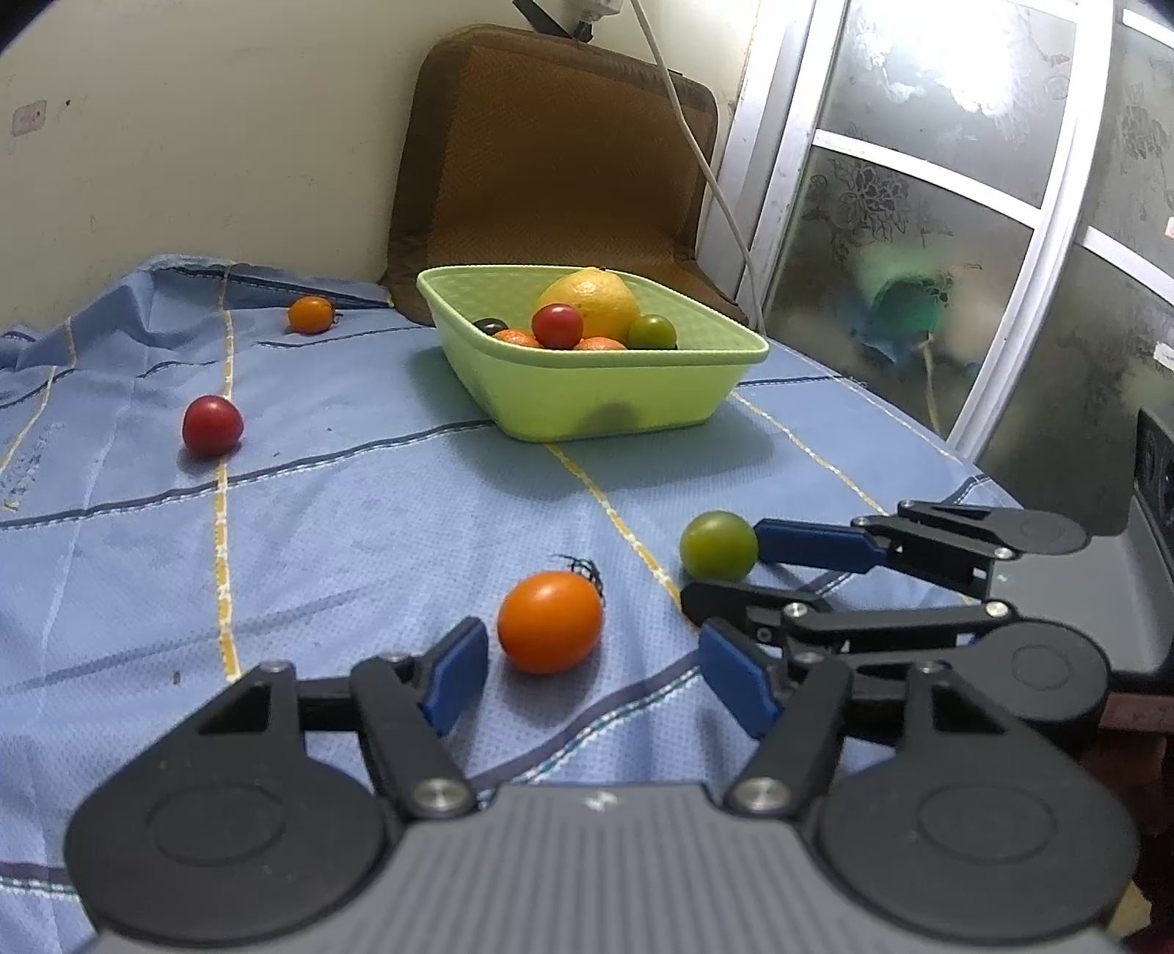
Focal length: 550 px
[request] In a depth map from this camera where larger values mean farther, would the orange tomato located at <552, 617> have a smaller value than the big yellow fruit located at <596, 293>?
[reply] yes
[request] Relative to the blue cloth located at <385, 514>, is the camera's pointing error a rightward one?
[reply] yes
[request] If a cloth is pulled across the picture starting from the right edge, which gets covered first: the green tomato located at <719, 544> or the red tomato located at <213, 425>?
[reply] the green tomato
